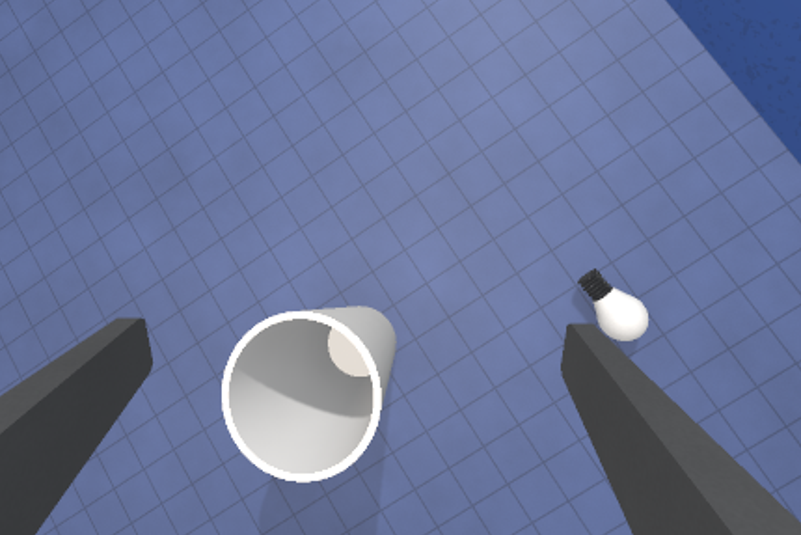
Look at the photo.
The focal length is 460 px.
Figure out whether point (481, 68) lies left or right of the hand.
Right.
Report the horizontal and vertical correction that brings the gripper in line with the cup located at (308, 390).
Left: 3.9 centimeters, down: 10.3 centimeters.
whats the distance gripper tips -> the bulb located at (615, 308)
Around 19.4 centimeters.
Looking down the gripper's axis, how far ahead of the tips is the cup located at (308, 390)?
Around 10.7 centimeters.
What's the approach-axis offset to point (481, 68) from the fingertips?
Around 21.9 centimeters.
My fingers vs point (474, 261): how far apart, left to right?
Right: 5.8 centimeters.
